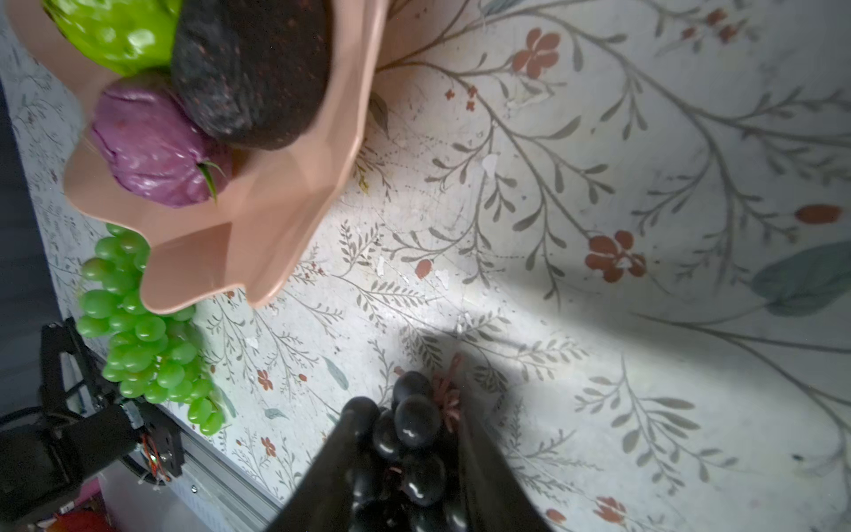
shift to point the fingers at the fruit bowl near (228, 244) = 96 mm left; 21 mm up
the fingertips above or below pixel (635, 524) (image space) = above
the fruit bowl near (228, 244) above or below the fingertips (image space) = above
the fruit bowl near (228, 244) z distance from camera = 162 mm
